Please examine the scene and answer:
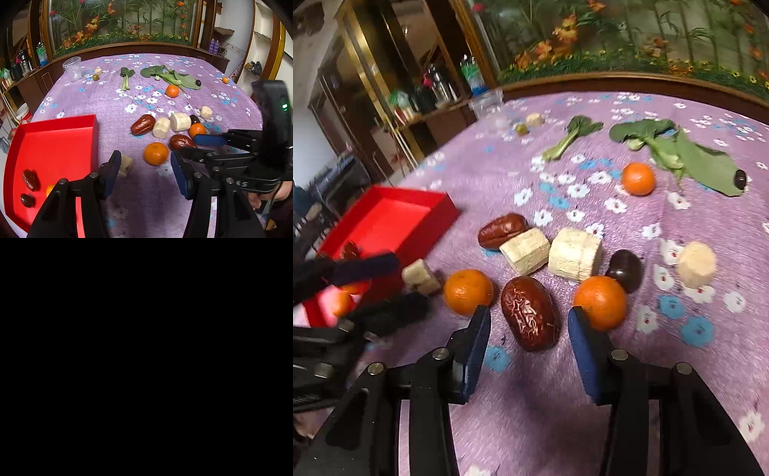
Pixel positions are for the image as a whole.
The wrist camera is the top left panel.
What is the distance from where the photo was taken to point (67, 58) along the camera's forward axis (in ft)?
2.82

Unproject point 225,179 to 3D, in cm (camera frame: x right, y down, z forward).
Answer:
(5.9, 4.2, 6.1)

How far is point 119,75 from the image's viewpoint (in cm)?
36.5

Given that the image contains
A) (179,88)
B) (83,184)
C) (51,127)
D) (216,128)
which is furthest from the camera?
(179,88)

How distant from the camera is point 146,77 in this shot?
358 millimetres

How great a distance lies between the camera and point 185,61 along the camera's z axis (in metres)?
0.53

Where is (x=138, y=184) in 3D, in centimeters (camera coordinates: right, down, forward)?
(-1.2, 8.8, 14.7)

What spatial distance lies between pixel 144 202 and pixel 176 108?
20.4cm

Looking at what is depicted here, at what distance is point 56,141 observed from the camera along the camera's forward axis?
0.17 m

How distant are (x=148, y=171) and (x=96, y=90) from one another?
26.8 cm

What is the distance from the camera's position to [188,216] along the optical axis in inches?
4.40

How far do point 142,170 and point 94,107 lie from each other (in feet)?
0.60

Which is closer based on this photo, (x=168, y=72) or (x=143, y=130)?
(x=143, y=130)

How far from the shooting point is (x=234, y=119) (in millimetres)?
248

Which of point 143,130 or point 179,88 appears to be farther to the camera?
point 179,88

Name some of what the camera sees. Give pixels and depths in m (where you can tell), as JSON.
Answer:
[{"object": "red date", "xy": [30, 180]}, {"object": "clear plastic cup", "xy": [72, 69]}, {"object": "dark fruit", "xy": [27, 200]}, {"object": "red tray", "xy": [55, 143], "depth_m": 0.170}, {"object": "tangerine", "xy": [156, 153], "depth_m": 0.153}]

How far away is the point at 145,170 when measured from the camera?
0.531ft

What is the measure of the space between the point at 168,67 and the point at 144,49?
848 millimetres
